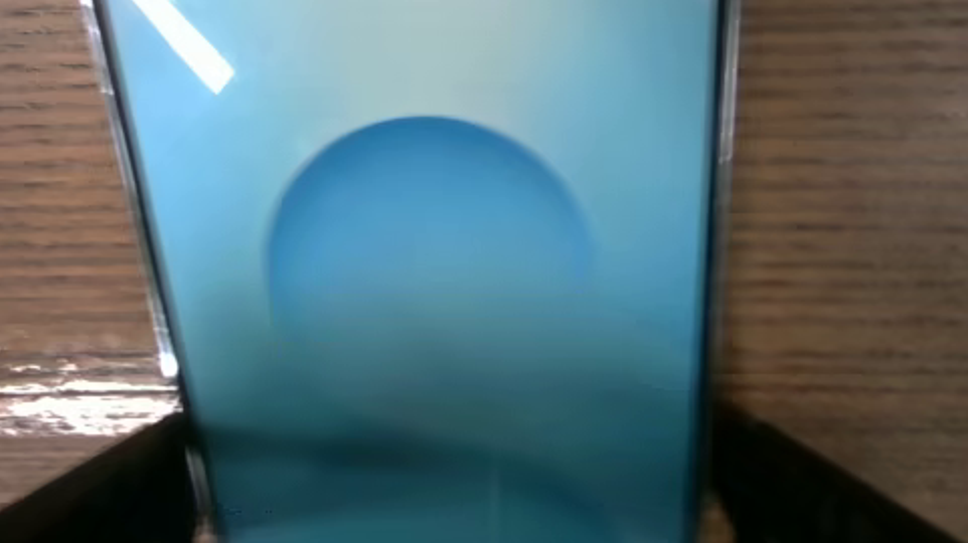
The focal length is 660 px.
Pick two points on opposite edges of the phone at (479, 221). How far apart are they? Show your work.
Actual span ≈ 7.1 cm
Endpoints: (139, 221), (715, 221)
Span in pixels = 715 - 139 = 576 px
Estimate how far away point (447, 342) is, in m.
0.08
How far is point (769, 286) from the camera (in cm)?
9.2
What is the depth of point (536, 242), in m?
0.08
